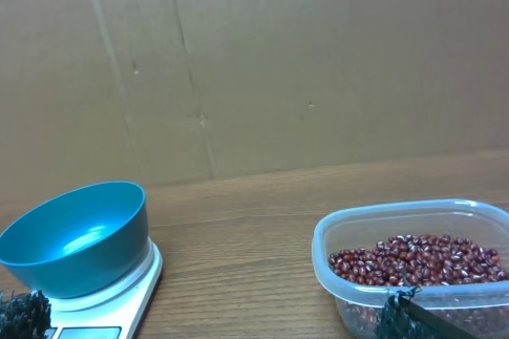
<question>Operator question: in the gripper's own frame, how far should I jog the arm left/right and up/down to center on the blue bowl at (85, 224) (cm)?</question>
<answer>Left 17.7 cm and down 16.2 cm</answer>
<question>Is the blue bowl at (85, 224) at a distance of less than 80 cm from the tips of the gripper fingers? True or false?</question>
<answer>True</answer>
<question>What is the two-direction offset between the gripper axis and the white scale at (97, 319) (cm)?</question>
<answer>Left 12.1 cm and down 19.1 cm</answer>
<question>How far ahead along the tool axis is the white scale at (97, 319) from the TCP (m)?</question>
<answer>0.183 m</answer>
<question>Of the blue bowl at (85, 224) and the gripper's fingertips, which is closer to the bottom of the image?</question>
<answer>The gripper's fingertips</answer>
